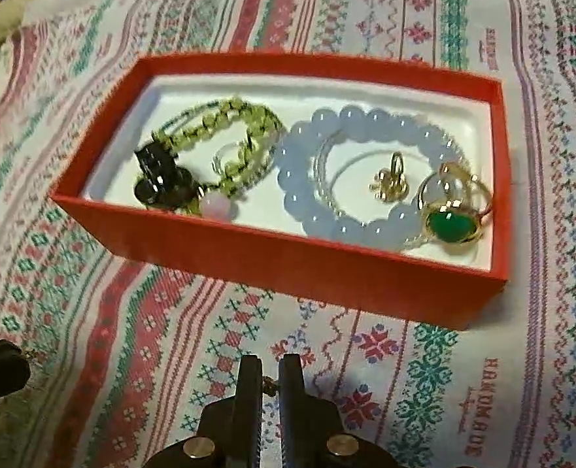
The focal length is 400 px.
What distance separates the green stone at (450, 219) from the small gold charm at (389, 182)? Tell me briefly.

roughly 3.6 centimeters

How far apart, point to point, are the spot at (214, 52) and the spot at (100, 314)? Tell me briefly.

Best guess: 14.2 centimeters.

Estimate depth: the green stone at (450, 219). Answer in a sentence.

It's about 12.9 centimeters away.

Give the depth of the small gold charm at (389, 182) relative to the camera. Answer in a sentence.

The camera is 15.9 centimeters from the small gold charm at (389, 182).

